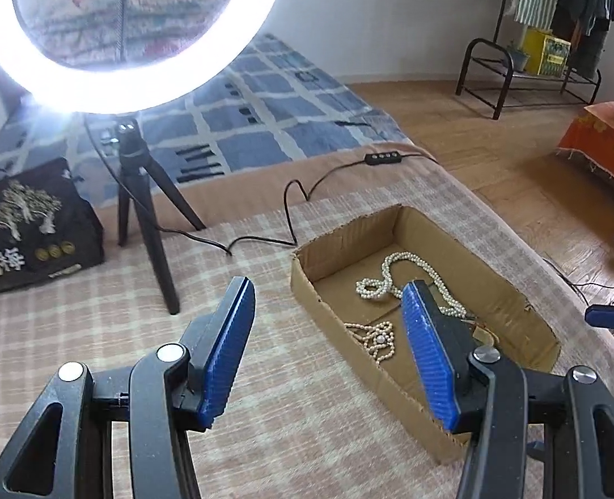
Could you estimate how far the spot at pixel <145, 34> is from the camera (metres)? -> It's 0.218 metres away.
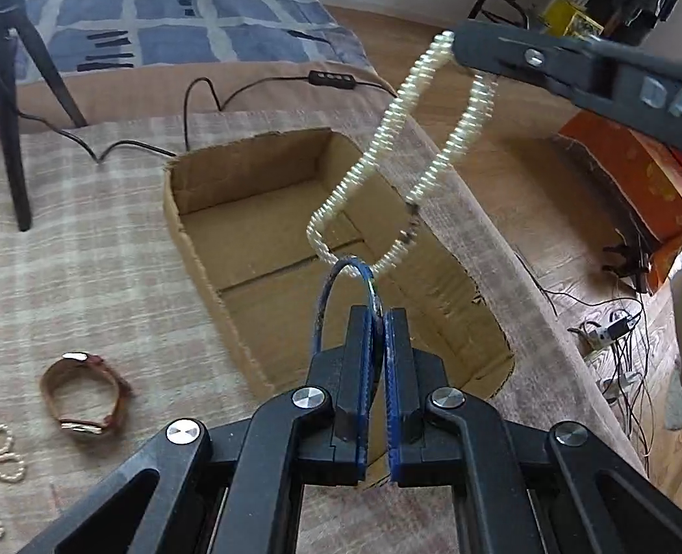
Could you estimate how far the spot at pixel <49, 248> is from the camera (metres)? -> It's 0.261 metres away.
